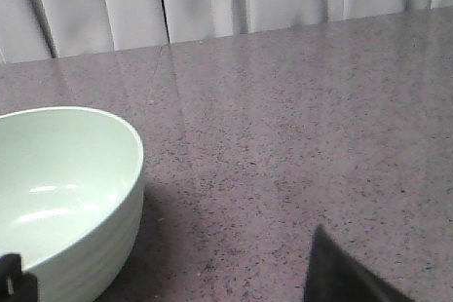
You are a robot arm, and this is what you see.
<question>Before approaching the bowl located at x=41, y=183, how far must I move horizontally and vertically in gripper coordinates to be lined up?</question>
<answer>10.7cm to the left; 10.1cm down</answer>
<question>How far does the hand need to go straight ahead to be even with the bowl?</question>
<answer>roughly 28.3cm</answer>
